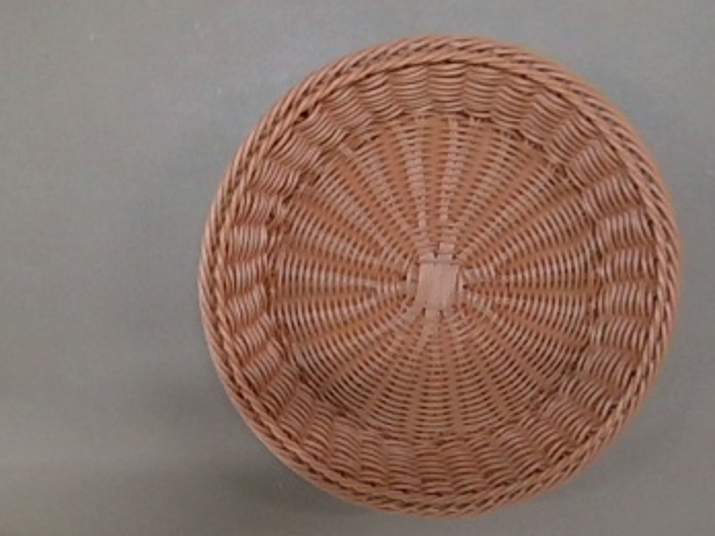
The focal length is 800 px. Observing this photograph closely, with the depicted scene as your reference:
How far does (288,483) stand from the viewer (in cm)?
55.5

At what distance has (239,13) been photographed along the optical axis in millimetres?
531

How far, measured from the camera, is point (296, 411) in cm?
51.5

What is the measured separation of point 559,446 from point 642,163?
0.183 meters

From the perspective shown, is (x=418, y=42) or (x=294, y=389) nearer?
(x=418, y=42)

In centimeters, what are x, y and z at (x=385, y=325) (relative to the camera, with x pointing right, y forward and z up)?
(1.8, 53.3, -3.9)

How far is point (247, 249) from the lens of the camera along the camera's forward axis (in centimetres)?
50.8

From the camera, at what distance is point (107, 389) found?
55.2cm

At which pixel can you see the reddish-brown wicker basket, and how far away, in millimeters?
[440, 274], 530 millimeters

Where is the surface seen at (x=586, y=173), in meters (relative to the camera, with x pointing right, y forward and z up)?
(0.145, 0.512, 0.059)

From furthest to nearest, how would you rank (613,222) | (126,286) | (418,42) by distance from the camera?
(126,286) > (613,222) > (418,42)

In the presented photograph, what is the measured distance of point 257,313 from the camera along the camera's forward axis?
1.706 ft

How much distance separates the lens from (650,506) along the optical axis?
55.2 centimetres

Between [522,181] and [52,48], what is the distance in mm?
320

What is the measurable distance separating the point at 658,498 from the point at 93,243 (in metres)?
0.431

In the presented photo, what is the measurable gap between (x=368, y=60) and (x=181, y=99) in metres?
0.135

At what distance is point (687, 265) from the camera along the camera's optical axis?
21.19 inches

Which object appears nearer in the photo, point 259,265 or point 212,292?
point 212,292
